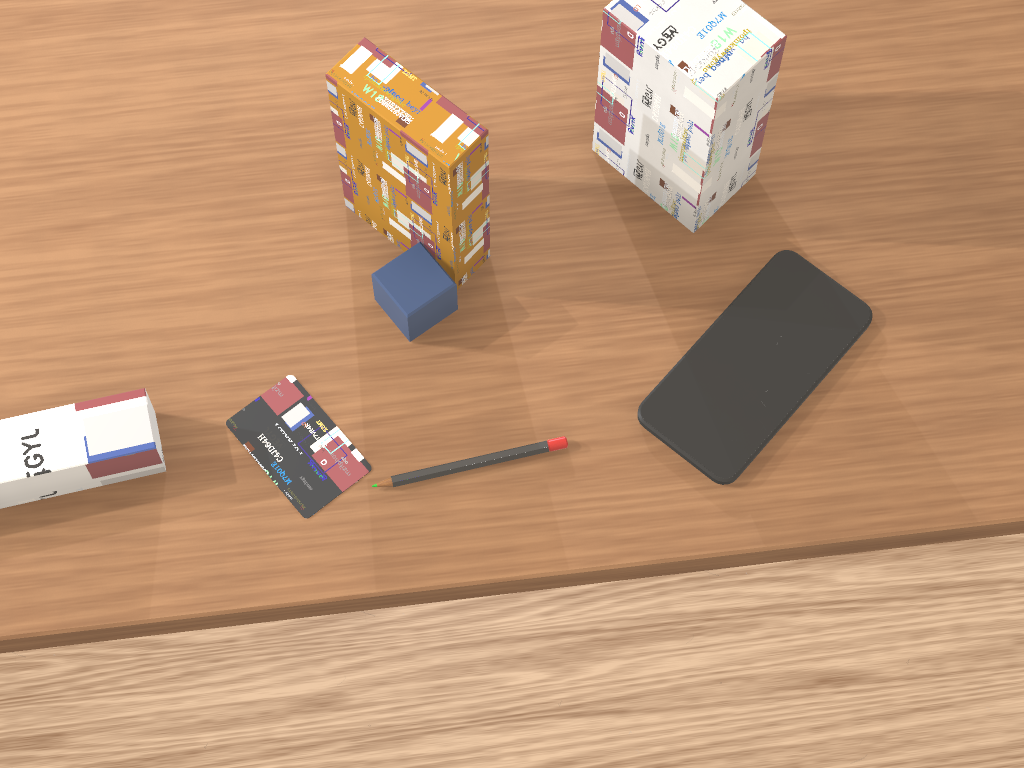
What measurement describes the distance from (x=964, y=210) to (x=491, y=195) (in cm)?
31.8

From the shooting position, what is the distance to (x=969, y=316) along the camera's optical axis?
1300mm

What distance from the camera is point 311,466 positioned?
1256mm

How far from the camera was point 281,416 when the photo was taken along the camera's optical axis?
1.27 m

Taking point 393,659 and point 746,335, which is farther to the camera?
point 393,659

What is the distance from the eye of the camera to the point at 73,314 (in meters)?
1.30

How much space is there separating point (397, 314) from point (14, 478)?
26.0 cm

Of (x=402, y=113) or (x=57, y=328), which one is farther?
(x=57, y=328)

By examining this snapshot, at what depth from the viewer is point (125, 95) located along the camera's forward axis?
1.36m

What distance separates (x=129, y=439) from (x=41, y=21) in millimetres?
347

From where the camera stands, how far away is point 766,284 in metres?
1.30

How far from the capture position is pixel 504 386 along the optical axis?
4.196 feet

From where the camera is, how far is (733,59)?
118.0 centimetres

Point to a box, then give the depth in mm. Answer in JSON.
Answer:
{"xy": [411, 160], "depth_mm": 1188}

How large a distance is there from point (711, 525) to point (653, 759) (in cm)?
78.4

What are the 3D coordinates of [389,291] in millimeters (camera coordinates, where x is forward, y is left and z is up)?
(1262, 78, 59)

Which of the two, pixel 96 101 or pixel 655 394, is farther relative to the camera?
pixel 96 101

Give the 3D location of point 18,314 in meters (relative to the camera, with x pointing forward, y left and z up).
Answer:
(1.299, 0.323, 0.045)
